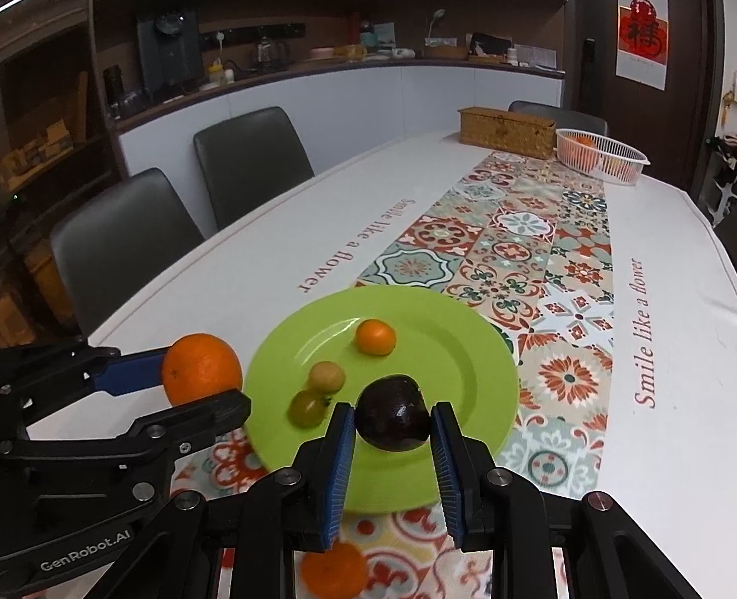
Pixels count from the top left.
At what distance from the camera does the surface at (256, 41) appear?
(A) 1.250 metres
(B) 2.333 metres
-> A
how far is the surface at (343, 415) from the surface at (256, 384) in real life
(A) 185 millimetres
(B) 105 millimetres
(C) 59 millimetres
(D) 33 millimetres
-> A
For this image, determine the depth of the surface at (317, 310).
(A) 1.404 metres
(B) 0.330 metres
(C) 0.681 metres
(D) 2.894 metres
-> B
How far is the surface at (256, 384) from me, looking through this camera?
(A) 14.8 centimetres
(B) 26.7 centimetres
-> B
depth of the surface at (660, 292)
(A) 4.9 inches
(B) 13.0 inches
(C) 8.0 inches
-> B
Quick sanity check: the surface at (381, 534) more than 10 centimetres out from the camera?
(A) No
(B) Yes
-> B
